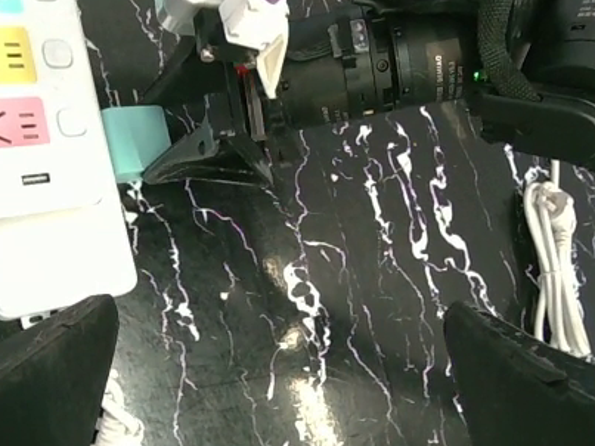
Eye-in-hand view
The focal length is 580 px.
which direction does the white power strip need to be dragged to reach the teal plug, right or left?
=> right
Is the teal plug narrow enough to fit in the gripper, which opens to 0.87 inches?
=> no
